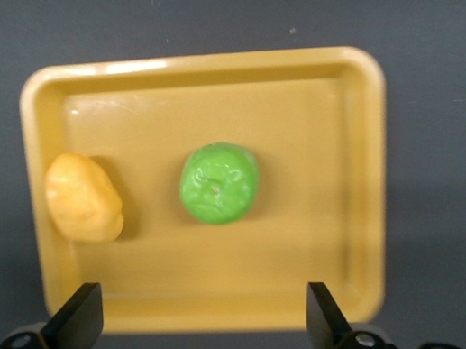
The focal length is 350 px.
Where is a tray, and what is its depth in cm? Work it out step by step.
Position in the image: (326, 133)
Endpoints: (32, 205), (384, 185)
Size in pixels = sqrt((384 - 32)**2 + (205 - 185)**2) = 353 px
Physical size ~ 32.7 cm
Depth = focal length * physical size / size in pixels = 350 * 32.7 / 353 = 32.4 cm
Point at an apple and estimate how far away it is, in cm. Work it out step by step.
Position in the image: (219, 183)
Endpoints: (181, 177), (257, 189)
Size in pixels = sqrt((257 - 181)**2 + (189 - 177)**2) = 77 px
Physical size ~ 6.4 cm
Depth = focal length * physical size / size in pixels = 350 * 6.4 / 77 = 29.1 cm
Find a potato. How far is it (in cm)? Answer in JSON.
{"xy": [84, 197], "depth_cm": 30.4}
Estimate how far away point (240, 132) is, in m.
0.336
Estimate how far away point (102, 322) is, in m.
0.149
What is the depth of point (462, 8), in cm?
31.6
